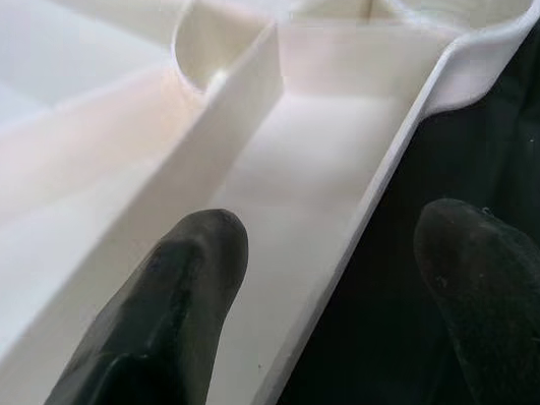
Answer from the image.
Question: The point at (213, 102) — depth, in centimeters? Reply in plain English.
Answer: Along the camera's viewing axis, the point at (213, 102) is 14.7 cm out.

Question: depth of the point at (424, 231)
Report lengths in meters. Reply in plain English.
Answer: The distance from the camera to the point at (424, 231) is 0.098 m.

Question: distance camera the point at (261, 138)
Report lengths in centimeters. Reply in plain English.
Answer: The camera is separated from the point at (261, 138) by 17.9 cm.

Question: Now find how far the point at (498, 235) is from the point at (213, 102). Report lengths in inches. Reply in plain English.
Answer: Between the point at (213, 102) and the point at (498, 235), the distance is 4.1 in.

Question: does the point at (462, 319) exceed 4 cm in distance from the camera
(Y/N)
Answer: Y

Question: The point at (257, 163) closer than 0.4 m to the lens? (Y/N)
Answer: Y

